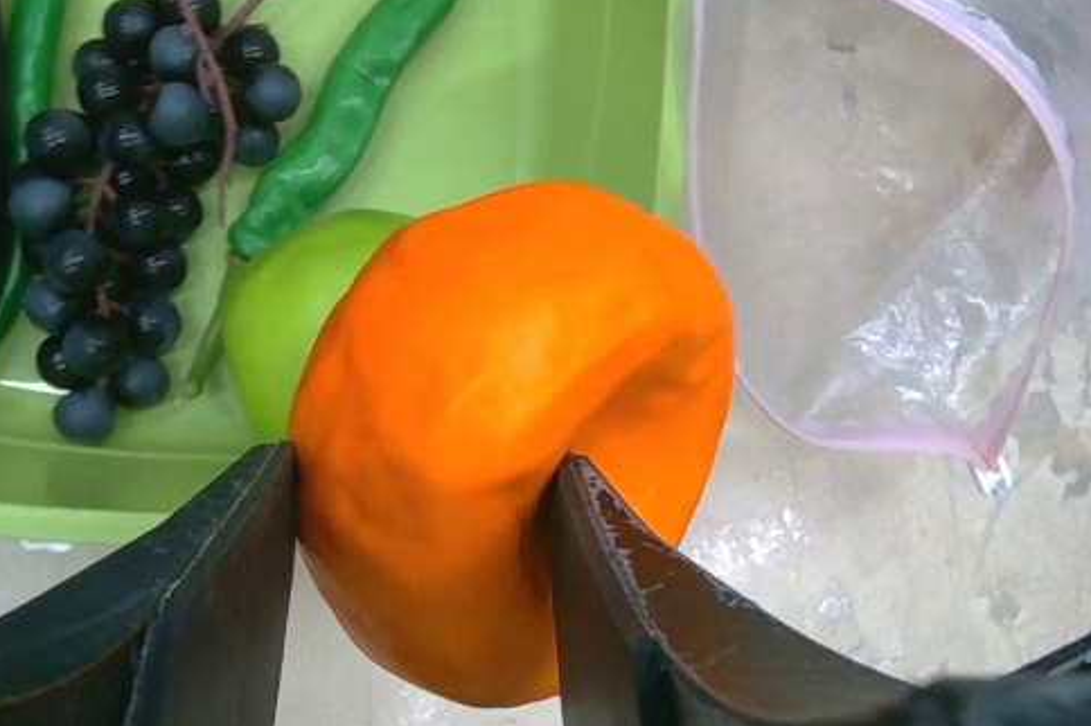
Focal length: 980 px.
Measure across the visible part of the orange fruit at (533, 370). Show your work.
Actual span ~ 8.0 cm
Opposite edges: (386, 665), (619, 199)
Apparent span = sqrt((619 - 386)**2 + (665 - 199)**2) = 521 px
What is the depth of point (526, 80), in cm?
35.5
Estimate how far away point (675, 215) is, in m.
0.28
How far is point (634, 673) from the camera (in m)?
0.07
